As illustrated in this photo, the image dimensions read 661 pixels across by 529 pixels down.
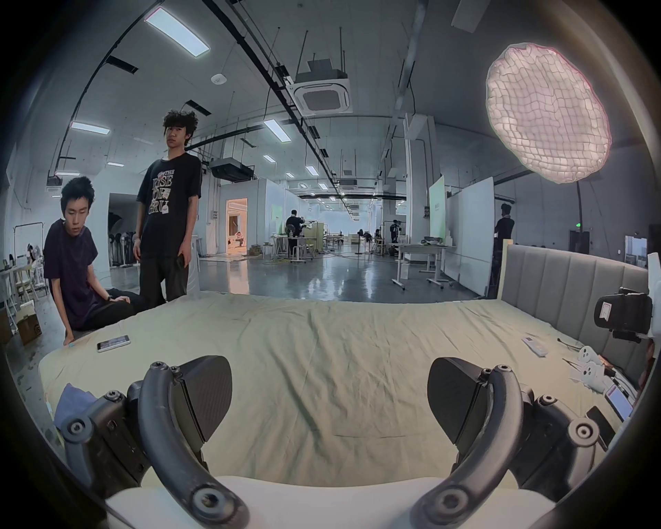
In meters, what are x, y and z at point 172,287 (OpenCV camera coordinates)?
(-0.942, 0.132, 0.916)

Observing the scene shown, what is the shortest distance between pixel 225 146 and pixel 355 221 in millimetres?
5822

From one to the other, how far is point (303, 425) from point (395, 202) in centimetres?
746.3

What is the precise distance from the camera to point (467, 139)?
5014mm

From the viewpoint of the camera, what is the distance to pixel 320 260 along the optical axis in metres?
5.97

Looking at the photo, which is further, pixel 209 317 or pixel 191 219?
pixel 191 219

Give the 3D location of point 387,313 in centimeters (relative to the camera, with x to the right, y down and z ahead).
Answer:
(26.5, 22.6, 87.6)

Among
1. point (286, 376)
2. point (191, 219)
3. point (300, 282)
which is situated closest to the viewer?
point (286, 376)

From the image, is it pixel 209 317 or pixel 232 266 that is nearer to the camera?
pixel 209 317

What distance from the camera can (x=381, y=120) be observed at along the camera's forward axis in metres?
5.26

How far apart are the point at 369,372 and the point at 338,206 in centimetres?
716.7

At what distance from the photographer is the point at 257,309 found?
89.3cm

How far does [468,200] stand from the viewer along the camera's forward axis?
276.7 centimetres

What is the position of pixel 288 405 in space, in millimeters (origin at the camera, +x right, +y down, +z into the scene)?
(-89, 298, 341)

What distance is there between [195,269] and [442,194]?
15.036ft

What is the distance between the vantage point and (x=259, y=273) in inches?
166.89

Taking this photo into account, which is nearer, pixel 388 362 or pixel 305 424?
pixel 305 424

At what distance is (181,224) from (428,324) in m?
1.39

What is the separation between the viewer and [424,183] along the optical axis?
5250 mm

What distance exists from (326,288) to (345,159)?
6.06 m

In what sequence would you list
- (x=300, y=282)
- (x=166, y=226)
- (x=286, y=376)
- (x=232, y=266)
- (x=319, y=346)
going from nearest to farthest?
1. (x=286, y=376)
2. (x=319, y=346)
3. (x=166, y=226)
4. (x=300, y=282)
5. (x=232, y=266)

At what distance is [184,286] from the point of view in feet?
3.36

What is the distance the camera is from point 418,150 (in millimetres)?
5117
